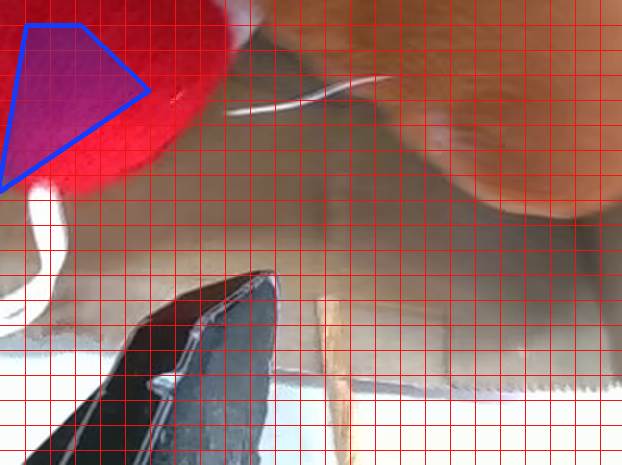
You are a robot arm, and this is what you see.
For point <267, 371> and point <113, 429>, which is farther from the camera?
point <267, 371>

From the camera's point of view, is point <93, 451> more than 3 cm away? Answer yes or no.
yes

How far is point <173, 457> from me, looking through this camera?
6.9 cm

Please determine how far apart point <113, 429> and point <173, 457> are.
0.5 cm

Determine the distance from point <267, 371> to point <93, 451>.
3.6 cm

